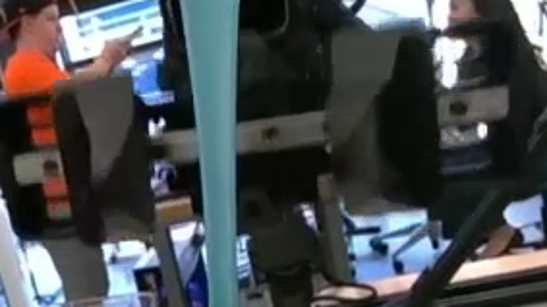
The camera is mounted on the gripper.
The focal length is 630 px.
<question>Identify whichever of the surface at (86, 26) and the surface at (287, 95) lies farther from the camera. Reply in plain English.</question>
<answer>The surface at (86, 26) lies farther out.</answer>
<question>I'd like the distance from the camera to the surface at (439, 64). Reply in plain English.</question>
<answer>It's about 20.8 cm away.</answer>
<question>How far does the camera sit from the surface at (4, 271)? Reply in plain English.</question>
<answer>I'd estimate 337.8 cm.</answer>
